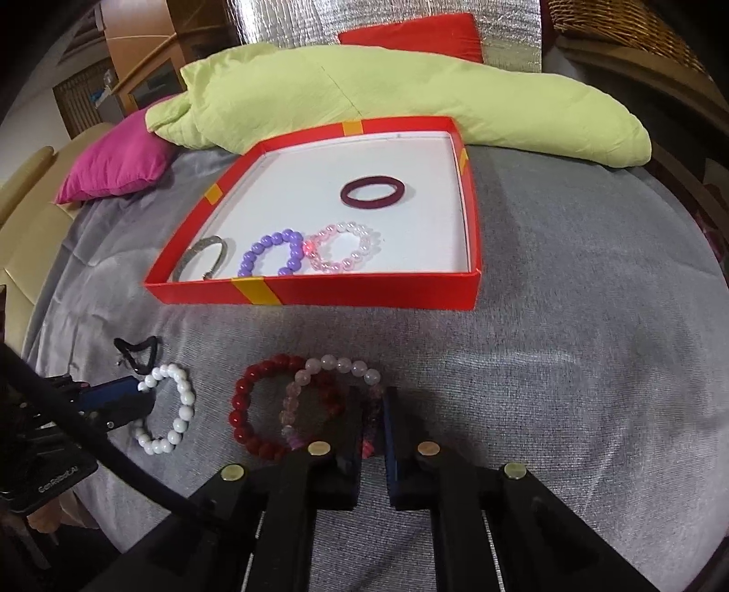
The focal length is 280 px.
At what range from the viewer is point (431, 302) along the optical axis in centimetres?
14.8

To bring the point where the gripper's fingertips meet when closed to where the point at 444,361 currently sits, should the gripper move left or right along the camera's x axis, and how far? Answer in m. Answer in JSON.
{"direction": "right", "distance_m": 0.036}

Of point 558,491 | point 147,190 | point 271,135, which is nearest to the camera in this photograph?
point 558,491

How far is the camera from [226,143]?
0.340 meters

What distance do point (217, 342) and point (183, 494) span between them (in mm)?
103

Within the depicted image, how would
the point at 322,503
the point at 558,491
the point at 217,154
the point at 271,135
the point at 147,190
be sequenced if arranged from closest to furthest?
1. the point at 322,503
2. the point at 558,491
3. the point at 271,135
4. the point at 217,154
5. the point at 147,190

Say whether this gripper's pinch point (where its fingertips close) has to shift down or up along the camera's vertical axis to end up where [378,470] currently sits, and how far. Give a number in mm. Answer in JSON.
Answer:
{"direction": "down", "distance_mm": 30}

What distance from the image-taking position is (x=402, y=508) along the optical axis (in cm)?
6.8

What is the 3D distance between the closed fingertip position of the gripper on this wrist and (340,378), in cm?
2.0

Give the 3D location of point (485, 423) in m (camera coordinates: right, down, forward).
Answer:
(0.054, 0.048, 0.116)

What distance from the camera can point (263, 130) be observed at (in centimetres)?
32.6

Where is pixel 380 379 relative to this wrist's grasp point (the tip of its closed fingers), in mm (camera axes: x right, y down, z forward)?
(4, -8, 7)

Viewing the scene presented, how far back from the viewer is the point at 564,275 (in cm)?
15.4

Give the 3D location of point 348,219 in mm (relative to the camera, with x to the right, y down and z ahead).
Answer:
(-16, -78, 205)

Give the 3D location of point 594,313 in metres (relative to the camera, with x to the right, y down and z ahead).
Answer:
(0.142, -0.005, 0.135)

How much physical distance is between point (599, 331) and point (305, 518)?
0.177 meters

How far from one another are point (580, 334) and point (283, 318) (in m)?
0.181

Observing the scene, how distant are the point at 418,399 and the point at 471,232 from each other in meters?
0.104

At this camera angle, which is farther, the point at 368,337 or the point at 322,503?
the point at 368,337

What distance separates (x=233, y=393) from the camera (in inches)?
5.68

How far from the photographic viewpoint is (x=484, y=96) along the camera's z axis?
231 millimetres

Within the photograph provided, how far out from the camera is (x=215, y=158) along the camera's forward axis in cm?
40.7

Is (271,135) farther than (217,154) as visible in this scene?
No

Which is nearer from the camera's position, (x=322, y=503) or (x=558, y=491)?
(x=322, y=503)

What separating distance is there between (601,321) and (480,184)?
0.161 metres

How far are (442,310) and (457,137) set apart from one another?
0.202m

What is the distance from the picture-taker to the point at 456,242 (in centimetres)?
17.4
